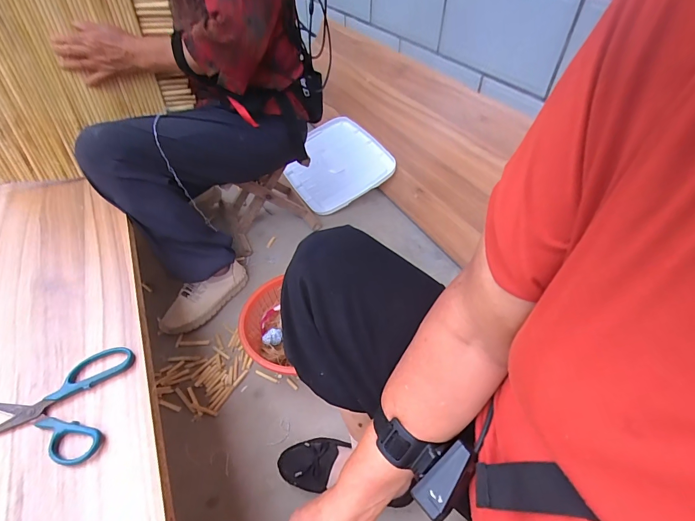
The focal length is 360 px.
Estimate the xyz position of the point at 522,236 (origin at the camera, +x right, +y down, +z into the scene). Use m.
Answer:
(0.114, -0.015, 0.234)

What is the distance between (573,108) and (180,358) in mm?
830

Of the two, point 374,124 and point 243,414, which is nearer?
point 243,414

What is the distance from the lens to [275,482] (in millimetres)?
619

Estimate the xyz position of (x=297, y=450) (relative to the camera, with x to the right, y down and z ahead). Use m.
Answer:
(-0.088, 0.336, 0.630)

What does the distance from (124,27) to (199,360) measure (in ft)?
2.228

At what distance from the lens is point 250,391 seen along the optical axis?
2.409 ft

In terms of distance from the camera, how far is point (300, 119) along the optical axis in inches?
33.12

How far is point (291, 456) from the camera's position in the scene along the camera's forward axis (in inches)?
24.40

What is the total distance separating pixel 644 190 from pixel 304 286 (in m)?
0.297

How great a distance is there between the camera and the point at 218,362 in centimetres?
78.4

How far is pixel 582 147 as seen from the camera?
0.645 ft

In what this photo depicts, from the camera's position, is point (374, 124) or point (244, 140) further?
point (374, 124)

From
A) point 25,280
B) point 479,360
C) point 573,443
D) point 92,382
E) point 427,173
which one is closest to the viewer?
point 573,443

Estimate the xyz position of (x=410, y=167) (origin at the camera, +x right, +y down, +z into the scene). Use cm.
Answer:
(19.6, -28.5, 112.3)

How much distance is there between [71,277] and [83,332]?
128 millimetres

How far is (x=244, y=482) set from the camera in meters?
0.620

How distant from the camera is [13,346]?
0.512 meters

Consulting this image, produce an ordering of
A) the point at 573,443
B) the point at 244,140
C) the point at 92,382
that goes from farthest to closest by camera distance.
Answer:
the point at 244,140 > the point at 92,382 > the point at 573,443

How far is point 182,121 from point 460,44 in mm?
778

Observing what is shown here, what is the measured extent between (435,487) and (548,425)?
153mm

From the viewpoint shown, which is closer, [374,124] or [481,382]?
[481,382]

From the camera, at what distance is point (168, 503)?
1.275 feet
